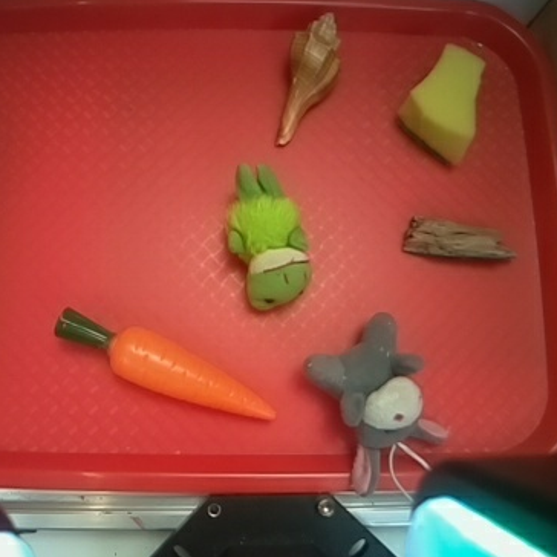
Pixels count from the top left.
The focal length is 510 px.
Q1. Looking at this picture, how long is the yellow sponge in centimeters? Roughly is fine. Write numbers in words.
A1. Six centimetres.

Q2. Looking at this photo, is the red tray or the grey mouse toy at (371, 386) farther from where the picture was taken?
A2. The red tray.

Q3. The yellow sponge width in centimeters? Roughly is fine. Write numbers in words.
A3. Four centimetres.

Q4. I'd like the distance from the camera to the wood chip. I need it in centimeters. Roughly is fine. Write numbers in words.
A4. Twenty-nine centimetres.

